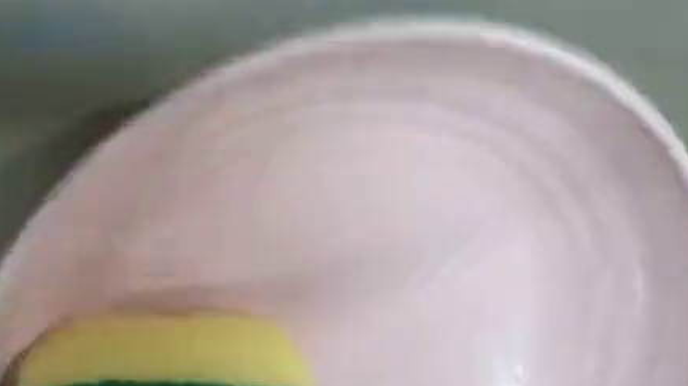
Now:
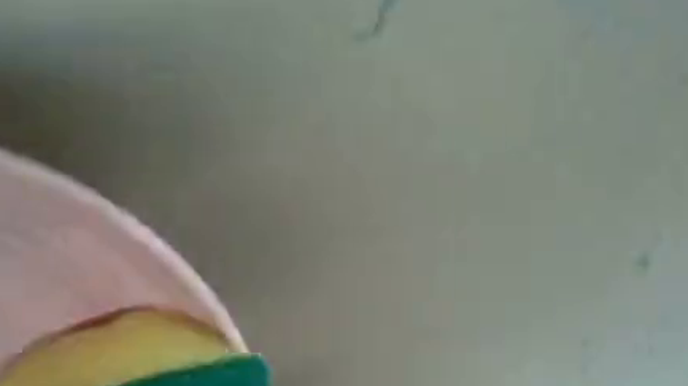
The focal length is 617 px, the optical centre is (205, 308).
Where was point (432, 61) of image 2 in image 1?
out of view
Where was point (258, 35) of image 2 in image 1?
out of view
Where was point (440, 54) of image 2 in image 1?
out of view
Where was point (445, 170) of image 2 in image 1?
out of view
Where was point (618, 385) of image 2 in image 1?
out of view
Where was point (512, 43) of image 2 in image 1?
out of view
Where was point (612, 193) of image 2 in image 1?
out of view
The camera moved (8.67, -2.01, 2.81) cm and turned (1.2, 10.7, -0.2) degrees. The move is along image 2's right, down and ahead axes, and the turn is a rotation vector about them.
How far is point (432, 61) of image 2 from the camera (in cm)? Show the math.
Match in image 1: out of view, so can't triangulate
Estimated depth ≈ 15.9 cm
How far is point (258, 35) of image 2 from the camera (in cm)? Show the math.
Match in image 1: out of view, so can't triangulate
Estimated depth ≈ 14.1 cm
